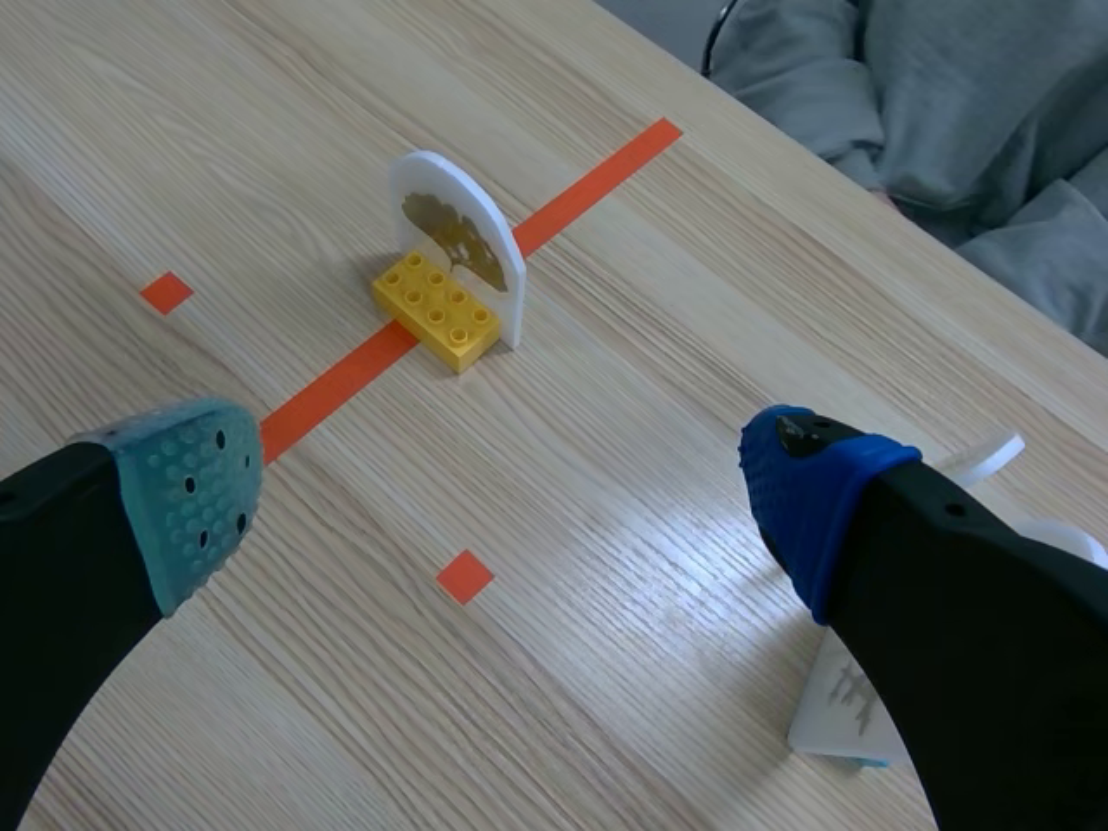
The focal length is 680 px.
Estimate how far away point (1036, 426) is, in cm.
43.2
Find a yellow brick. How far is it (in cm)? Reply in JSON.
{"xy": [418, 293], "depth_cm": 35.9}
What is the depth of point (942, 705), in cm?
7.8
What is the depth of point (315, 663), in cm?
29.2
